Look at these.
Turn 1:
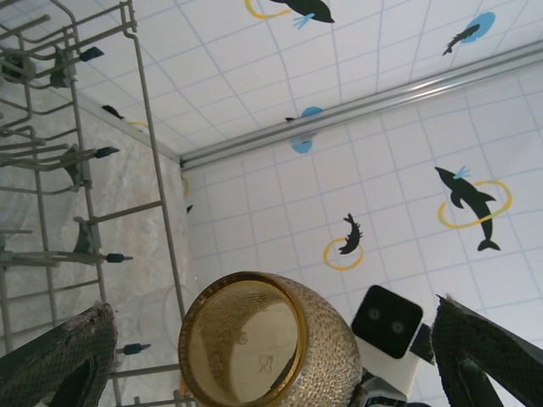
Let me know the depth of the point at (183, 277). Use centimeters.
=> 62.2
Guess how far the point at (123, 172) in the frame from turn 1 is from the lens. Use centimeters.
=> 52.5
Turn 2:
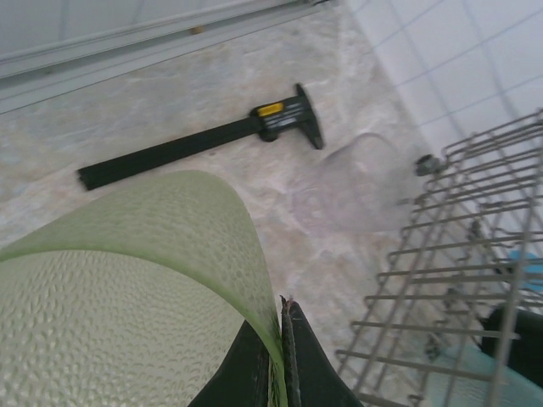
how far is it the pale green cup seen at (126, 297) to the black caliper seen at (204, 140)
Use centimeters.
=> 17.9
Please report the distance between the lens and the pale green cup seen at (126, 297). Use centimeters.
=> 12.6
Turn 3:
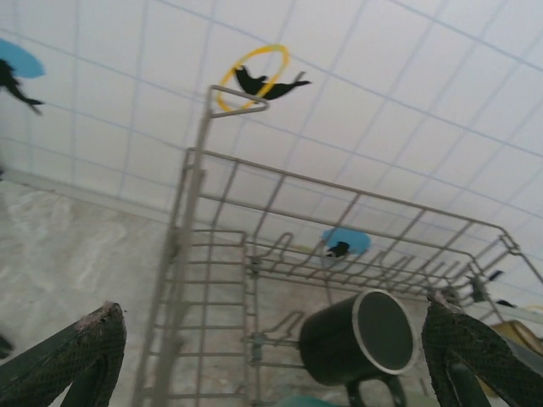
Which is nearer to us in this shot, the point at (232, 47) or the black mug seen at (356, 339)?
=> black mug seen at (356, 339)
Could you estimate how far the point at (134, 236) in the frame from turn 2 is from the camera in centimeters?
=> 7.5
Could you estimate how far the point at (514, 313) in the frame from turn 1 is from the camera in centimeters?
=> 59.0
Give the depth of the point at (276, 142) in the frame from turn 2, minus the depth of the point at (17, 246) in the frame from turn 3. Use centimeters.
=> -6.1
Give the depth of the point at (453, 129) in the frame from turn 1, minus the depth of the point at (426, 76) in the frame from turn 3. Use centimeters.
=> 27.0
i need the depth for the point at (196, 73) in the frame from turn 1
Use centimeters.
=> 51.9
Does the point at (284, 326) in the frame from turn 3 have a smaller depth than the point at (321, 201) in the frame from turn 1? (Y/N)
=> Y.
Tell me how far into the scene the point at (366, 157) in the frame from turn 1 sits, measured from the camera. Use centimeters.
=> 70.4
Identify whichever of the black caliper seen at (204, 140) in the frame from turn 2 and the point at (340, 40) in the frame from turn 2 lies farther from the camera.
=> point at (340, 40) in the frame from turn 2
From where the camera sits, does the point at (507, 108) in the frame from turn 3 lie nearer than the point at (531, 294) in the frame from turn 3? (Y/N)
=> Y.
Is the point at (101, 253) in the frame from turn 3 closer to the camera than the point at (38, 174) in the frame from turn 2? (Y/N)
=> N.
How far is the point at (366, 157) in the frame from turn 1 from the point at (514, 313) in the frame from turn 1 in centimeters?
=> 39.5
